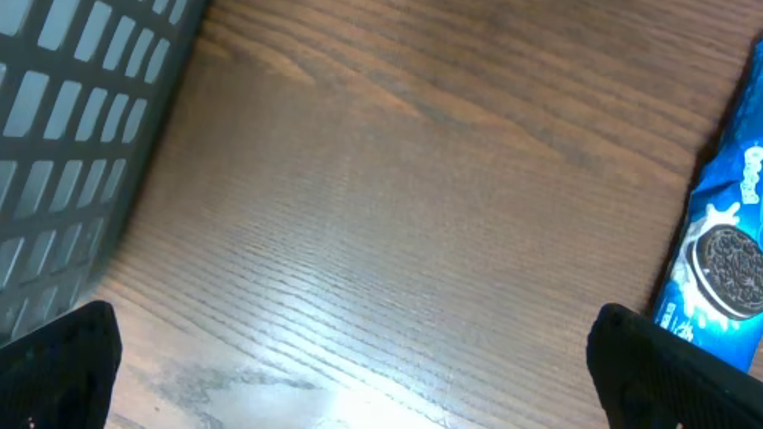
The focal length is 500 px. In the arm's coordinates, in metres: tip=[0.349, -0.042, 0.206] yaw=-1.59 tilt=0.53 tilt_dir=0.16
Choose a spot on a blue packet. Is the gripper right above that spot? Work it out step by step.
Blue packet: pixel (750, 203)
Going straight down, the gripper lands at: (383, 231)
Offset right in the image ≈ 0.197 m
Offset up in the image ≈ 0.022 m
Image right, in the arm's axes = (cos(yaw), sin(yaw)) = (cos(-1.59), sin(-1.59)) = (-0.019, -1.000)
Image up, in the arm's axes = (-sin(yaw), cos(yaw)) = (1.000, -0.019)
Move = offset right * image right + offset up * image up = 0.197 * (-0.019, -1.000) + 0.022 * (1.000, -0.019) = (0.018, -0.197) m
Target = tip + move = (0.349, -0.042) + (0.018, -0.197) = (0.367, -0.239) m
Distance to move = sqrt(0.018^2 + (-0.197)^2) = 0.198 m
Lined up (within 0.02 m)? 0.198 >= 0.02, so no
